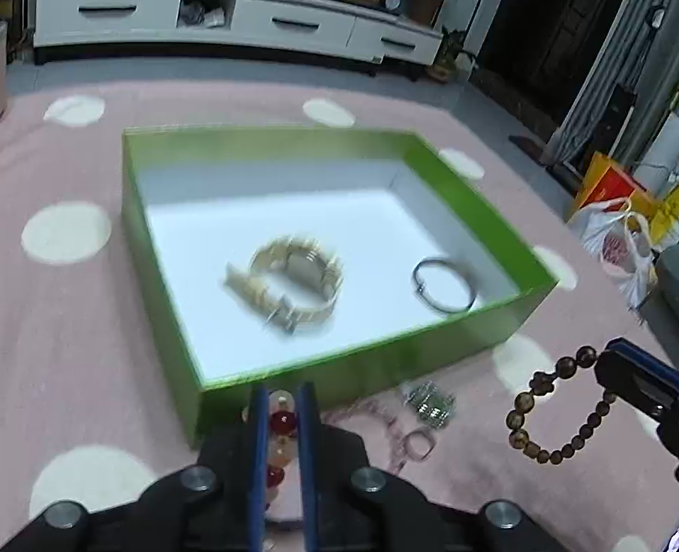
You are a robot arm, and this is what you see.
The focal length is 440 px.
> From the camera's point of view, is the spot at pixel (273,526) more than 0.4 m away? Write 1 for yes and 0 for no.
0
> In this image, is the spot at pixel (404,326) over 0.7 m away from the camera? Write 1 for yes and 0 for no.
0
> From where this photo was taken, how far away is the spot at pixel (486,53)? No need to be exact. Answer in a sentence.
The image puts the spot at pixel (486,53) at a depth of 2.72 m.
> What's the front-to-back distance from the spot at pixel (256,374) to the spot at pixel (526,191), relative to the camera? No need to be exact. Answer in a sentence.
The depth of the spot at pixel (526,191) exceeds that of the spot at pixel (256,374) by 0.44 m.
